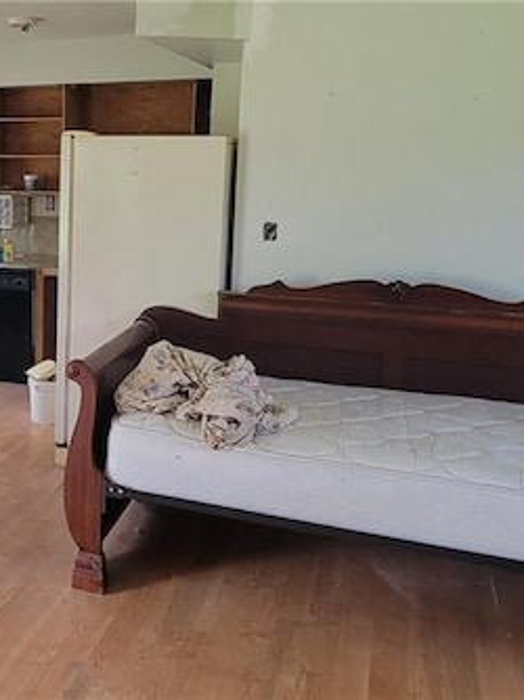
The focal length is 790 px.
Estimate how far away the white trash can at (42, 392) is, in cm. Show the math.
Edges: (41, 361), (40, 425)
True size ≈ 34.5 cm
Size in the image = √((41 − 40)² + (425 − 361)²) = 64 px
Depth = focal length × true size ÷ size in the image = 790 × 34.5 ÷ 64 = 425.9 cm
